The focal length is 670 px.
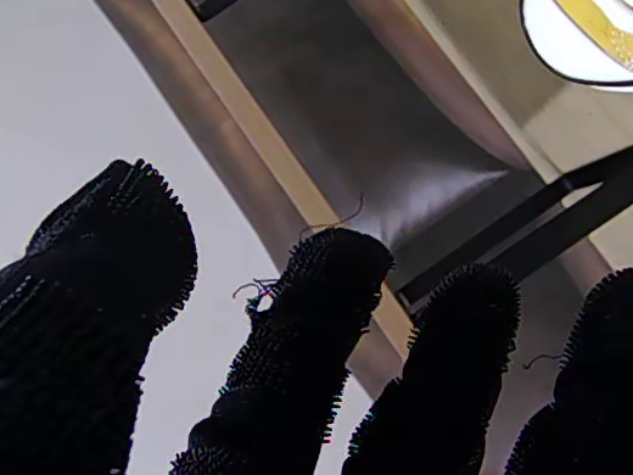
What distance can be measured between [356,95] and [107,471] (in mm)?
522

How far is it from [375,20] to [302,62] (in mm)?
73

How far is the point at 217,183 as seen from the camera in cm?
57.5

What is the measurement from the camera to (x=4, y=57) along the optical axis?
58.8cm

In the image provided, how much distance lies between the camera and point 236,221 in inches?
22.33

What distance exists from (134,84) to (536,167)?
13.78 inches

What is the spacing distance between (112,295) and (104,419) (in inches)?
0.56

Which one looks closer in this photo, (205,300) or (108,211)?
(108,211)

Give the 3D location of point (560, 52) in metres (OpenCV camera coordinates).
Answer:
(0.078, -0.059, 0.211)

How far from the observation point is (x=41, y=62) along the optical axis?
58.9 centimetres

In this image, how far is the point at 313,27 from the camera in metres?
0.578

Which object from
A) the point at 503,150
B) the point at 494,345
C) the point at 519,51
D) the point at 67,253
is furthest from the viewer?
the point at 503,150

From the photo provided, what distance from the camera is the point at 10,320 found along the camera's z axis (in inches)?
2.73

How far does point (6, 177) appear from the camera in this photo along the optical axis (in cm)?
57.9

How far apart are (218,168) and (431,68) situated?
201mm

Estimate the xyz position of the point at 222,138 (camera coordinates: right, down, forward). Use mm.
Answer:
(-83, -87, 578)

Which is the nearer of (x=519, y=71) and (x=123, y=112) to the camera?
(x=519, y=71)

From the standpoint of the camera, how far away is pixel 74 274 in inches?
3.01

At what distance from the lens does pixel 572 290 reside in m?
0.510

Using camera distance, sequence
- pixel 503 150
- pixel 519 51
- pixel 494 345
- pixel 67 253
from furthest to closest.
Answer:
pixel 503 150 > pixel 519 51 > pixel 494 345 > pixel 67 253

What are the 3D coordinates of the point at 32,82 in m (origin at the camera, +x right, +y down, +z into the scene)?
(-0.255, -0.140, 0.589)

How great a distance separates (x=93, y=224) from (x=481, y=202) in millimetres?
487
